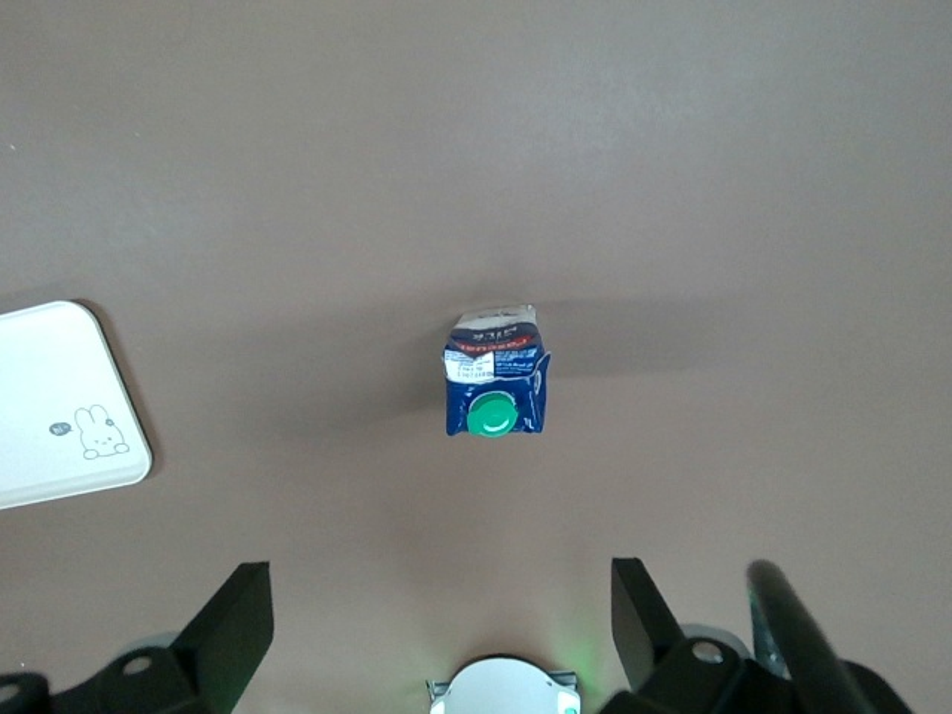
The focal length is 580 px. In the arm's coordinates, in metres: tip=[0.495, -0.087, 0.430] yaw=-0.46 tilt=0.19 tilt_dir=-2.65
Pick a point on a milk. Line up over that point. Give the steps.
Milk: at (496, 391)
Where the gripper would land: (500, 348)
Error right in the picture ≈ -0.002 m
Error up in the picture ≈ -0.025 m
Picture right, in the arm's axes = (cos(yaw), sin(yaw)) = (cos(-0.46), sin(-0.46)) = (0.896, -0.444)
Picture up, in the arm's axes = (-sin(yaw), cos(yaw)) = (0.444, 0.896)
Move = error right * picture right + error up * picture up = -0.002 * (0.896, -0.444) + (-0.025) * (0.444, 0.896) = (-0.013, -0.022) m
New position = tip + move = (0.495, -0.087) + (-0.013, -0.022) = (0.482, -0.109) m
Length of the move = sqrt((-0.013)^2 + (-0.022)^2) = 0.026 m
Lined up already (within 0.02 m)? 0.026 >= 0.02, so no
